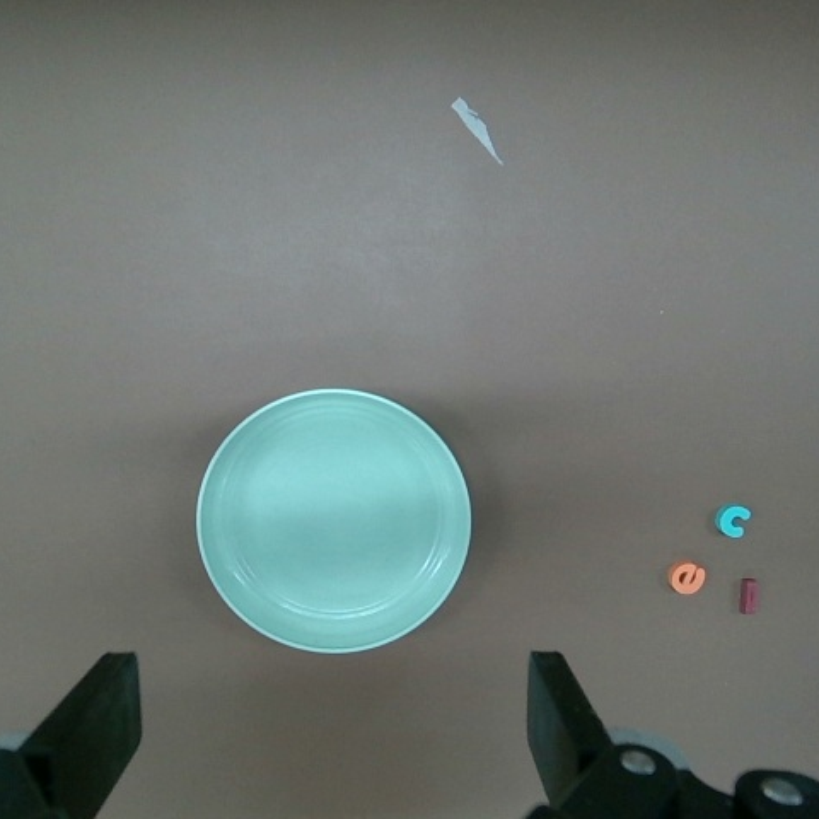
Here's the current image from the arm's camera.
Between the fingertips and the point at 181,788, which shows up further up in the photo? The fingertips.
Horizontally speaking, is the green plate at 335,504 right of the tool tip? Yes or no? No.
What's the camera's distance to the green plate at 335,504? 0.499 m.
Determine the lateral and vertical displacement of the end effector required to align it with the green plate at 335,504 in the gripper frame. Left by 0.022 m, down by 0.033 m.
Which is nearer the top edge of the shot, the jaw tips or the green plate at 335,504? The green plate at 335,504.
